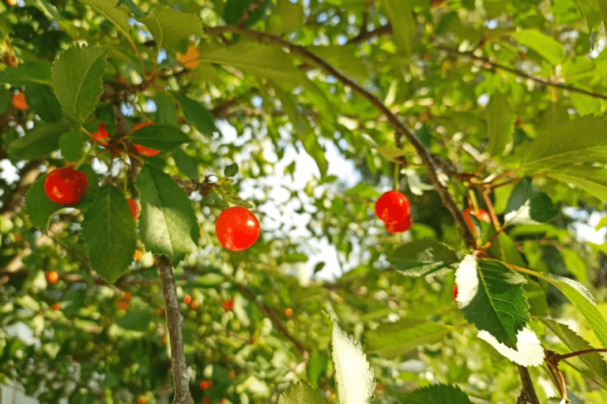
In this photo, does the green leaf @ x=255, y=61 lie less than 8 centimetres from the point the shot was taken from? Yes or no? no
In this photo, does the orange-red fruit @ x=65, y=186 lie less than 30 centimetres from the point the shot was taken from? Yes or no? yes
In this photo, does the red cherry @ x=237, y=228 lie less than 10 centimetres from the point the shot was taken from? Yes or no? no
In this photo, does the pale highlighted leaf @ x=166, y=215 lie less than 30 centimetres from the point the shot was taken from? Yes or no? yes
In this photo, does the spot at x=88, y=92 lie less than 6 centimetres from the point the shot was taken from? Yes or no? no
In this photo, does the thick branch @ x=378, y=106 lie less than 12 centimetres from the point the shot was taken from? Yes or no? no
